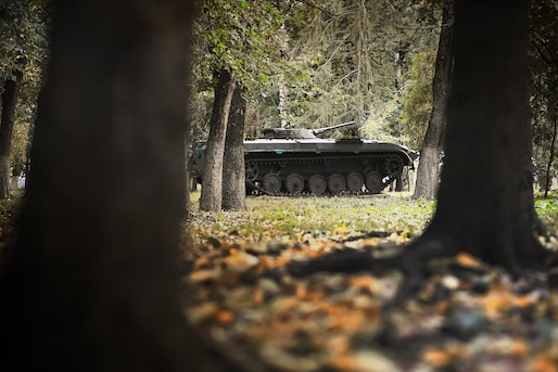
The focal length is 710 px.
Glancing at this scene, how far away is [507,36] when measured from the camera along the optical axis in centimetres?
643

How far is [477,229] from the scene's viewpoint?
19.7ft

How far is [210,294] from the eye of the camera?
15.8 ft

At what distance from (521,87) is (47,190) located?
4941 millimetres

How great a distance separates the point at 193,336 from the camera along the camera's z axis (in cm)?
355

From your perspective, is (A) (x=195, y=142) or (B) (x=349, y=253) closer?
(B) (x=349, y=253)

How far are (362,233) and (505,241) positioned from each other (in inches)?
145

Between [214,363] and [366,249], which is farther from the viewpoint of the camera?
[366,249]

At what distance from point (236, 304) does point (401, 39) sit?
3052 cm

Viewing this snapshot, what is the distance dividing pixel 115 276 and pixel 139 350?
37 cm

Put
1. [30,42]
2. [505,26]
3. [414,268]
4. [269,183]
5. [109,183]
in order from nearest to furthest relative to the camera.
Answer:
[109,183] < [414,268] < [505,26] < [30,42] < [269,183]

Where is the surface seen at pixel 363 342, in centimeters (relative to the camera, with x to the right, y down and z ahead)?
(48, 89, 404)

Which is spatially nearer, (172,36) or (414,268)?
(172,36)

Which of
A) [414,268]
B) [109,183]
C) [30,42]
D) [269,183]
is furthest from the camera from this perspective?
[269,183]

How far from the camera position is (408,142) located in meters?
39.7

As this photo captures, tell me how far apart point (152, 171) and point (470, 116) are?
3651mm

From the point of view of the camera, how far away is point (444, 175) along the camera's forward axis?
6.42 metres

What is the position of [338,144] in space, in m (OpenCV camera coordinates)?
(2.54, -1.77, 30.44)

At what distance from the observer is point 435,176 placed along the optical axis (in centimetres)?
2224

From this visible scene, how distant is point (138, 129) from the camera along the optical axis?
3467mm

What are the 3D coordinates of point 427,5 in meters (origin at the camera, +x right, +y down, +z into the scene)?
(4.13, -5.02, 19.86)

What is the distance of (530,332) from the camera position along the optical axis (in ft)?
14.7

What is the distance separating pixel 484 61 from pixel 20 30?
12.5 m
